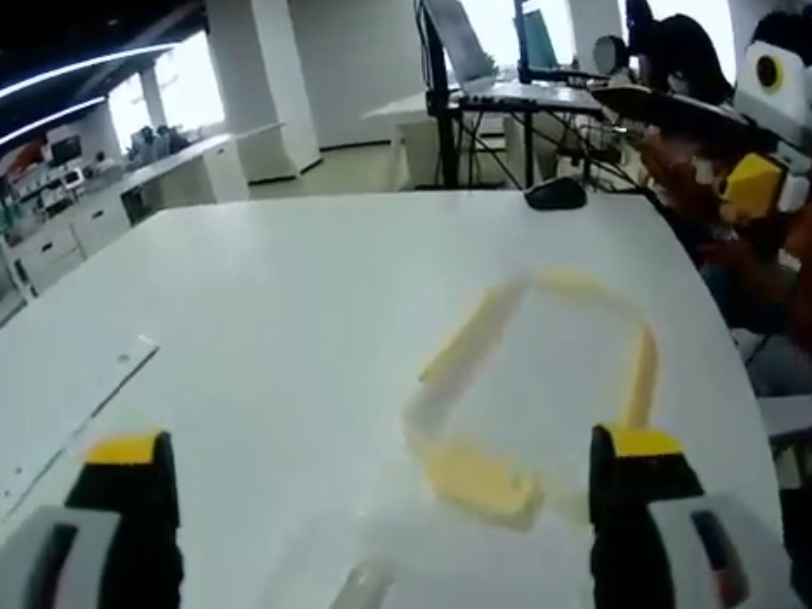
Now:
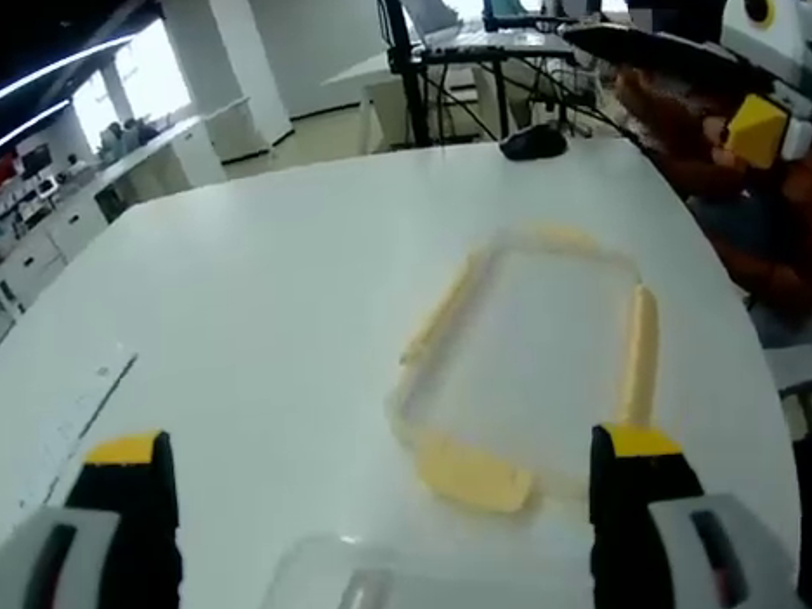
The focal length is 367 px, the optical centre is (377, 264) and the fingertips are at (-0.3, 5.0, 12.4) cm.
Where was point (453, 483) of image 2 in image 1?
[459, 484]
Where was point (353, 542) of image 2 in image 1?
[358, 535]
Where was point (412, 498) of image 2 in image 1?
[419, 498]
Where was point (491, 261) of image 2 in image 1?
[509, 297]
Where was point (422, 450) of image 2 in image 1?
[431, 454]
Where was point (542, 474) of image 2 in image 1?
[542, 480]
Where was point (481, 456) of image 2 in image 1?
[488, 461]
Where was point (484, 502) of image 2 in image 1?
[487, 503]
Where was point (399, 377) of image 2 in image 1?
[416, 391]
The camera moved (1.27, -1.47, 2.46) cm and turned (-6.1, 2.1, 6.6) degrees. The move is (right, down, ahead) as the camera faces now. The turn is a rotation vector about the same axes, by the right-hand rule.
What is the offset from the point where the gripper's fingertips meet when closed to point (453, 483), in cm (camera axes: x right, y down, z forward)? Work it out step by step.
Match in image 1: (459, 484)
Lens distortion: large, but it mostly cancels out here
With the camera's turn undone = (459, 484) rotated by (6.1, -2.1, -6.6) degrees = (462, 423)
Parallax in y = 423 − 483 = -60 px
Pixels from centre = 423 − 264 = 159 px
Depth = (focal length × move down − pixels from centre × move ahead) ÷ parallax = (367 × (-1.47) − 159 × 2.46) ÷ (-60) = (-539.49 − 391.14) ÷ (-60) = -930.63 ÷ (-60) = 15.5 cm
Right of the camera ≈ 3.8 cm
Down from the camera ≈ 10.8 cm
From the fingertips = (right, down, depth) − fingertips = (3.8, 10.8, 15.5) − (-0.3, 5.0, 12.4) = (4.1, 5.8, 3.1) cm
Between the fingers? no
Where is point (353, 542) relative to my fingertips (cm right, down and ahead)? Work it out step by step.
Match in image 1: (358, 535)
Lens distortion: too large to triangulate
Depth ≈ 15.2 cm
Right of the camera ≈ -1.3 cm
Down from the camera ≈ 14.6 cm
From the fingertips = (right, down, depth) − fingertips = (-1.3, 14.6, 15.2) − (-0.3, 5.0, 12.4) = (-1.0, 9.6, 2.8) cm
Between the fingers? no
